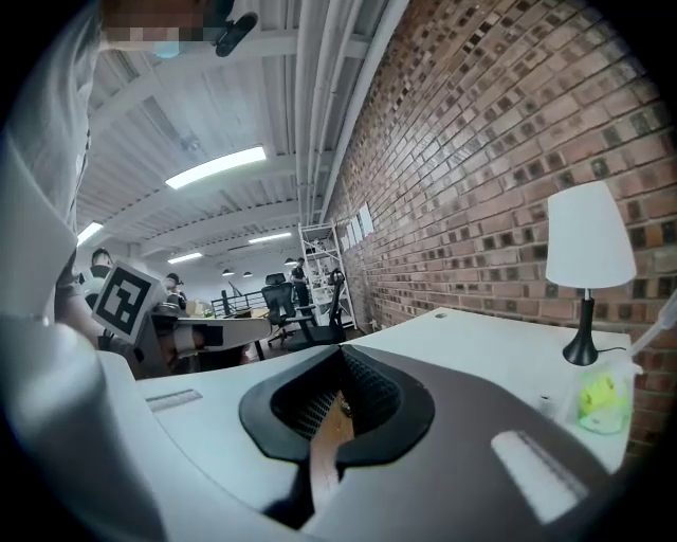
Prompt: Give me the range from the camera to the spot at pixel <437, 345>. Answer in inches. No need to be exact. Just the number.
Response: 17

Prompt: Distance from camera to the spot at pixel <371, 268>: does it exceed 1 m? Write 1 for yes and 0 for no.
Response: 1

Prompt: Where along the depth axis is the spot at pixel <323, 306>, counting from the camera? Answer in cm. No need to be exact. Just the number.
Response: 292

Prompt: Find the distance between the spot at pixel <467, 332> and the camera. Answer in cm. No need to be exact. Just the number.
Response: 44

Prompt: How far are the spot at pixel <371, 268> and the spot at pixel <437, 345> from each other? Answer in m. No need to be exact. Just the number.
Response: 1.18

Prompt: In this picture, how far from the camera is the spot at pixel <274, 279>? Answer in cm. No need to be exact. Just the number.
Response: 246

